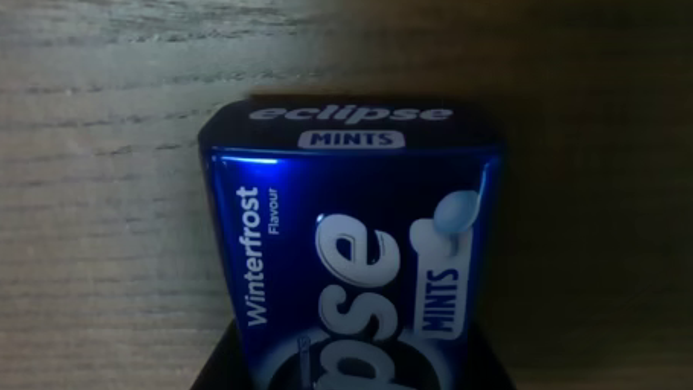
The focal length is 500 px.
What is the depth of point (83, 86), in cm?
7.5
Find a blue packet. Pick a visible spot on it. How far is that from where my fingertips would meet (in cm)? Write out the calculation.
Where the fingertips would meet: at (368, 322), depth ≈ 9.9 cm
Blue packet: at (351, 180), depth ≈ 5.8 cm
Forward = object depth − fingertip depth = 5.8 − 9.9 = -4.1 cm
Right of the fingertips ≈ -0.2 cm
Down from the fingertips ≈ -2.9 cm
Total distance = √(forward² + right² + down²) = √((-4.1)² + (-0.2)² + (-2.9)²) = 5.0 cm
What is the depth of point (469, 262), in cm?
6.1
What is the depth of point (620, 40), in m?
0.07
